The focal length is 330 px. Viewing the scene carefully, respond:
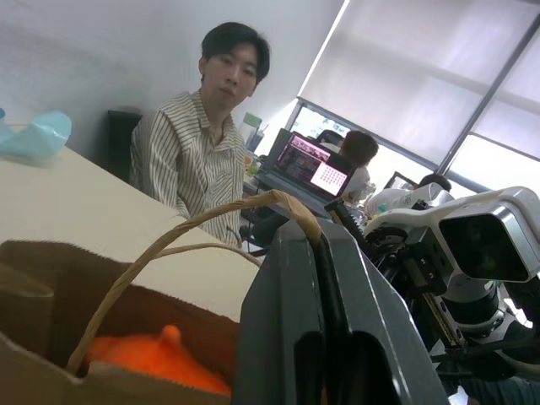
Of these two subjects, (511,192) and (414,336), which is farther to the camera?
(511,192)

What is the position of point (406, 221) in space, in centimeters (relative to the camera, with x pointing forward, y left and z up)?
(23.2, -9.5, -1.3)

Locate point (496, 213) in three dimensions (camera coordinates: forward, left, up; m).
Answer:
(0.178, -0.123, -0.005)

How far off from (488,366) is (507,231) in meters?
0.252

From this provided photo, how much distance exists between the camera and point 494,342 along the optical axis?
1.077 feet

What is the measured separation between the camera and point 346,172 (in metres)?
1.421

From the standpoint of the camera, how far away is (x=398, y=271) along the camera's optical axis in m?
0.220

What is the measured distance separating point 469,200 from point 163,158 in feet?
2.760

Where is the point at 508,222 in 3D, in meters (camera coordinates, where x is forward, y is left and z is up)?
(0.177, -0.128, -0.010)

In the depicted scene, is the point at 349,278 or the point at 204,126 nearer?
the point at 349,278

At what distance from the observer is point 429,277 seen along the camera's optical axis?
0.695 feet

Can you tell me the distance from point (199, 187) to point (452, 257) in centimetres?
83.9

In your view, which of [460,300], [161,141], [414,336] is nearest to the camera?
[414,336]

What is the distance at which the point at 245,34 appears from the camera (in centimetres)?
91.2

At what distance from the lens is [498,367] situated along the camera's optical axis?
0.340 metres

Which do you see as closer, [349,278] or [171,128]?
[349,278]

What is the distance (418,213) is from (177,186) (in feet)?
2.712

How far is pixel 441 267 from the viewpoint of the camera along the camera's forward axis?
211 millimetres

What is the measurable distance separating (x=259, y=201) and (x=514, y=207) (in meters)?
0.157

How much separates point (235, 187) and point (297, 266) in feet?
3.519

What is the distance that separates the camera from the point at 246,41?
2.995 feet

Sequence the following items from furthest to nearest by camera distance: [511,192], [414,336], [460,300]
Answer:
[460,300] > [511,192] > [414,336]

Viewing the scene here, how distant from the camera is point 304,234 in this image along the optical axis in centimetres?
7.9
